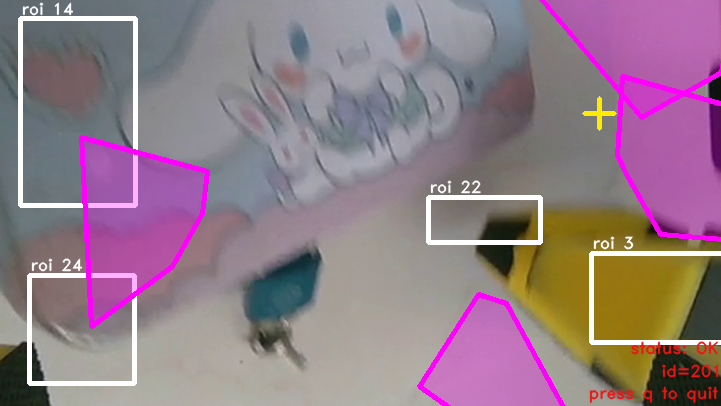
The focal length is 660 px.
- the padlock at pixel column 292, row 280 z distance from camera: 8.4in
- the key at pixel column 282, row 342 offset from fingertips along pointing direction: 4.5in
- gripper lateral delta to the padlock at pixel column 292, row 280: Left: 0.6in
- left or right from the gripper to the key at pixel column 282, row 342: Left
